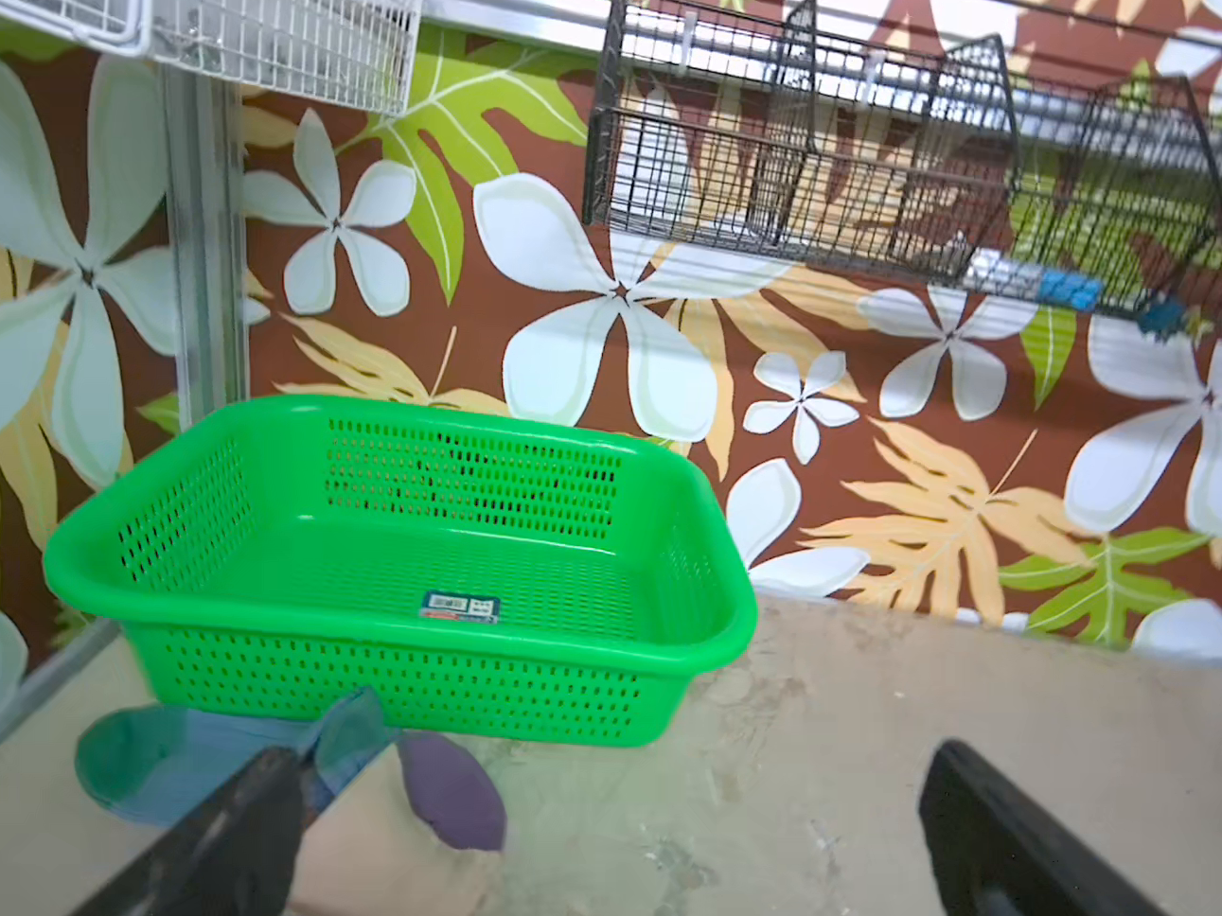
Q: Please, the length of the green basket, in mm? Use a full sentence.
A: The longest side of the green basket is approximately 367 millimetres.
